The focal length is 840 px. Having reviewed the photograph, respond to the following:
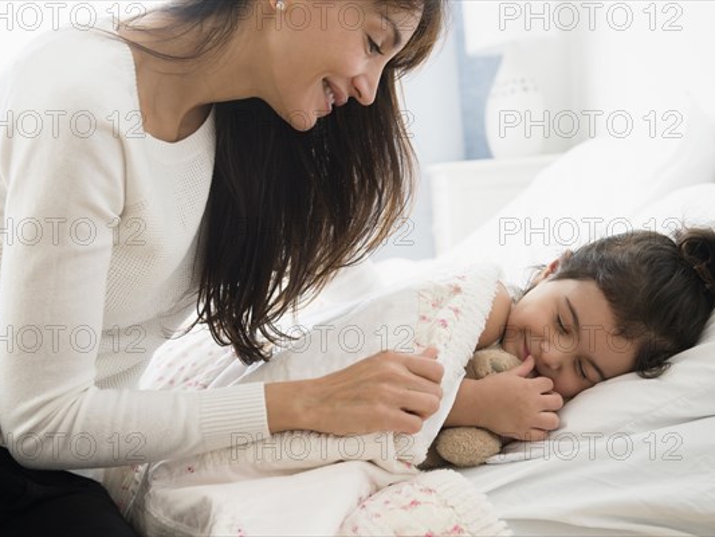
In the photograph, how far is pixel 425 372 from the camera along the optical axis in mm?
1019

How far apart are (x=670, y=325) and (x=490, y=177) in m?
1.80

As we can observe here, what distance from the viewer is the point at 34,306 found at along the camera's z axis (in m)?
0.90

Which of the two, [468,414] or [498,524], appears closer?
[498,524]

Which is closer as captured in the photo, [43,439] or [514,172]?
[43,439]

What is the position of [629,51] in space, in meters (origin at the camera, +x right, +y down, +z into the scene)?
(0.84, -0.67, 2.58)

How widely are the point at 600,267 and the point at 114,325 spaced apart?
688 mm

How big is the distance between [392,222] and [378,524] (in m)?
0.53

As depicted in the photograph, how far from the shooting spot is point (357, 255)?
137 centimetres

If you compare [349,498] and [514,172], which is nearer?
[349,498]

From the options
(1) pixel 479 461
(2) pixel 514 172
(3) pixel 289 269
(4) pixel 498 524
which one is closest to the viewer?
(4) pixel 498 524

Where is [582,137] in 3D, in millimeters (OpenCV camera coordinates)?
(888, -515, 3298)

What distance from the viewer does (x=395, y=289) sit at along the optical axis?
118 cm

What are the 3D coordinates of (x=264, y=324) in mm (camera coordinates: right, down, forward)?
(-137, 83, 1244)

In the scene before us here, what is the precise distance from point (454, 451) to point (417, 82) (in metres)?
2.67

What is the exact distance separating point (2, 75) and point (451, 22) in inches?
24.1

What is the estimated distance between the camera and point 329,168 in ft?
4.21

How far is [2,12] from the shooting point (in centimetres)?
271

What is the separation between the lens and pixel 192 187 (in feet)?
3.63

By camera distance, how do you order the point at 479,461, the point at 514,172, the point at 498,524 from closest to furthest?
the point at 498,524 < the point at 479,461 < the point at 514,172

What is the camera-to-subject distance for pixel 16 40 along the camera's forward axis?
8.98 ft

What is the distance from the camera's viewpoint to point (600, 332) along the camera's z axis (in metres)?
1.17

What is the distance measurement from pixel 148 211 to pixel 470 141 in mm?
2745
